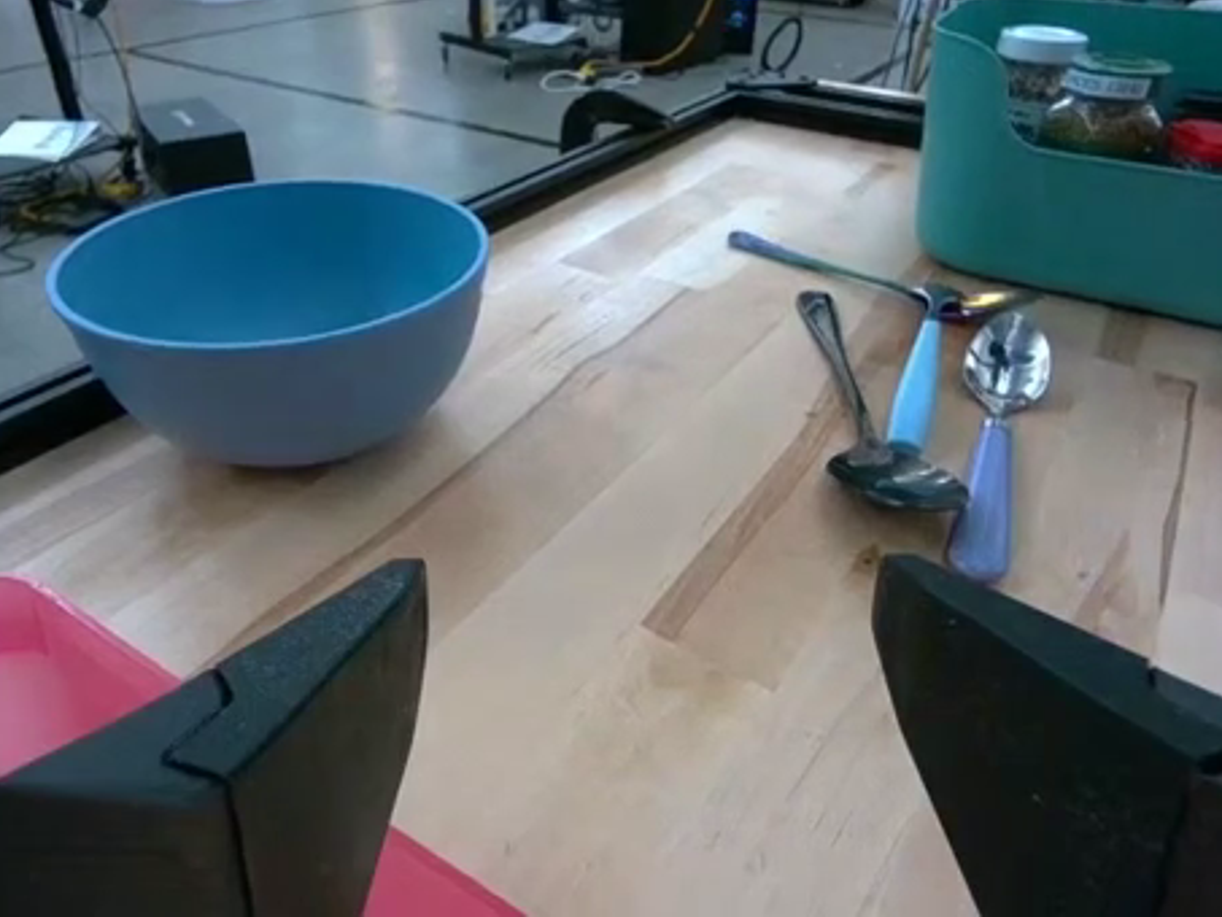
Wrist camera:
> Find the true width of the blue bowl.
0.124 meters
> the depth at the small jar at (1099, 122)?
0.423 meters
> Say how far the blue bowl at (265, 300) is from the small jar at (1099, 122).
0.403 meters
